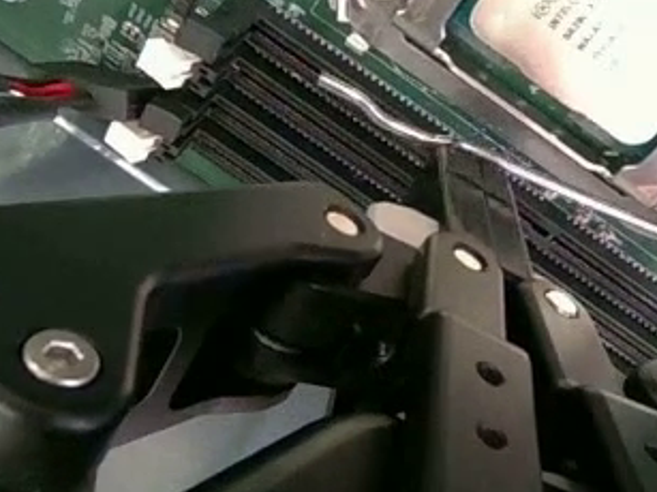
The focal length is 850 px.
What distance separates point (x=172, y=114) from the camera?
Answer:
6.3 in or so.
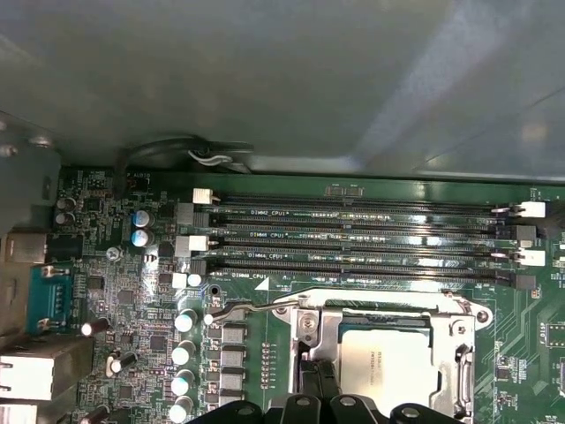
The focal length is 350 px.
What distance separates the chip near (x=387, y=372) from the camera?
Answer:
6.1 in or so.
